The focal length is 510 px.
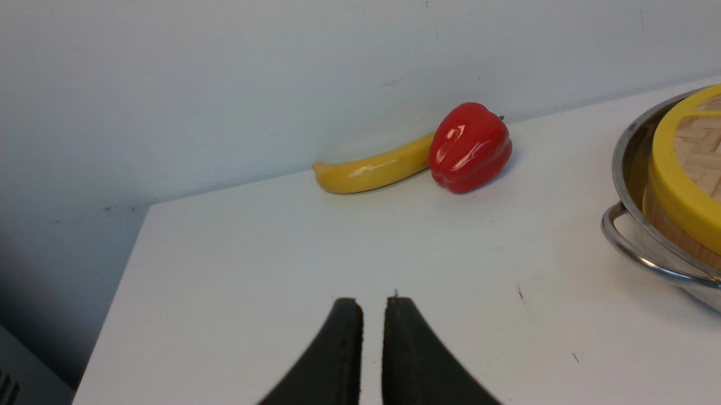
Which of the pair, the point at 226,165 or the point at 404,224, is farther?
the point at 226,165

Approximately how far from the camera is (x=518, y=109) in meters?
0.626

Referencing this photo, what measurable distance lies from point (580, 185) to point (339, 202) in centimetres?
25.6

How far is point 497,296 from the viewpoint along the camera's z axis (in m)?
0.431

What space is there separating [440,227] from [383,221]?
0.063m

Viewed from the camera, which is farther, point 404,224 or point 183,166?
point 183,166

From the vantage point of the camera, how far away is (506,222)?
49.7cm

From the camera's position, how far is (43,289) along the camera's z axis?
752 mm

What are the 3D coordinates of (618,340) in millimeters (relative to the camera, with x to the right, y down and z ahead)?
(188, 97, 377)

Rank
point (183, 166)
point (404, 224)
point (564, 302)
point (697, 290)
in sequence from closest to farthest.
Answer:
point (697, 290), point (564, 302), point (404, 224), point (183, 166)

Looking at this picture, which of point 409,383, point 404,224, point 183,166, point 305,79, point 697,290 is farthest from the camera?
point 183,166

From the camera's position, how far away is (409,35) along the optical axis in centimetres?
55.5

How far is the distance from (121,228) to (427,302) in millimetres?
461

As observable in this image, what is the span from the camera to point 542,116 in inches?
24.81

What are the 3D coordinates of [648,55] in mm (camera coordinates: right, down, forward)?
(331, -178, 592)

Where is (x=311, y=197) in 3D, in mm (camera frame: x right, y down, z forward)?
(-61, -13, 602)

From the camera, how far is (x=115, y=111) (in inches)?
22.99

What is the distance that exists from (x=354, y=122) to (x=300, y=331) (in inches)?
10.83

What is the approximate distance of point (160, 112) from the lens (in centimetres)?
58.9

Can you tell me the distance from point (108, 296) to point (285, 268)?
403mm

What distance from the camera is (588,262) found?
43.8 centimetres

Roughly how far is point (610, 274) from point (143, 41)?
1.657 feet
